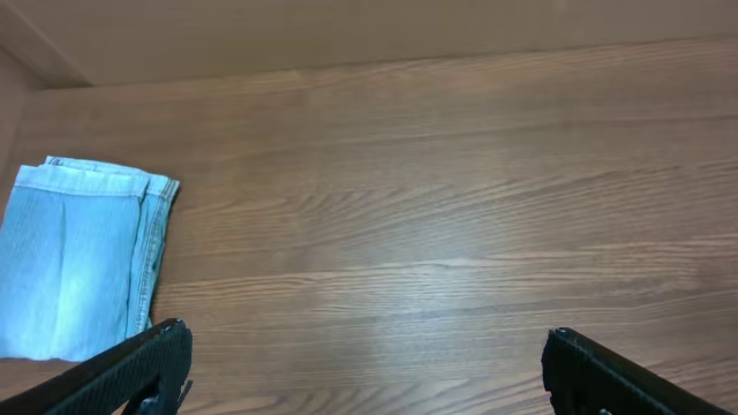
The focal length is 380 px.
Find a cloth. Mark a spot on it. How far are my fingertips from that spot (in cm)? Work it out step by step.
Where the fingertips would meet: at (367, 341), depth ≈ 9.5 cm
Cloth: at (83, 231), depth ≈ 51.3 cm
Forward = object depth - fingertip depth = 51.3 - 9.5 = 41.8 cm
Right of the fingertips ≈ -39.7 cm
Down from the fingertips ≈ -0.2 cm
Distance = √(forward² + right² + down²) = √(41.8² + (-39.7)² + (-0.2)²) = 57.6 cm
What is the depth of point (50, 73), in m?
0.638
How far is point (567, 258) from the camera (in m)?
0.555
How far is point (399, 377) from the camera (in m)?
0.501
